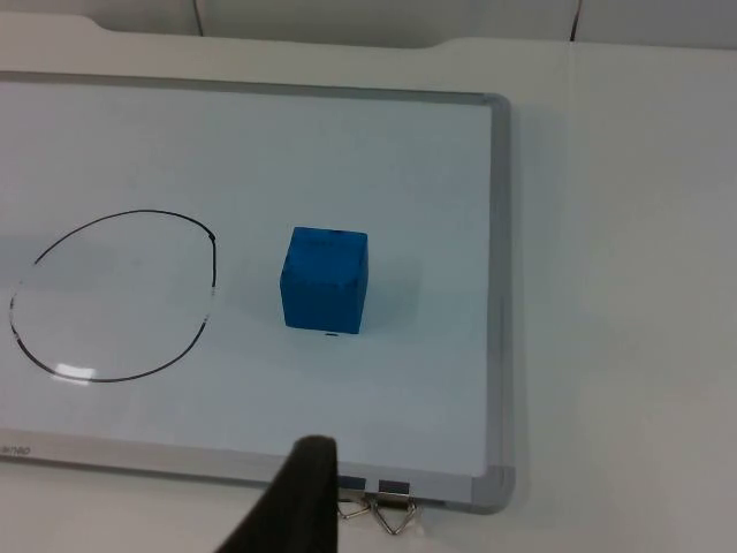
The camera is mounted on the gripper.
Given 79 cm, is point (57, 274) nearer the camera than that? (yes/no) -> Yes
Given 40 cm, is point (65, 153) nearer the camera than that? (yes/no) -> No
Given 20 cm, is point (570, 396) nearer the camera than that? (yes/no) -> No
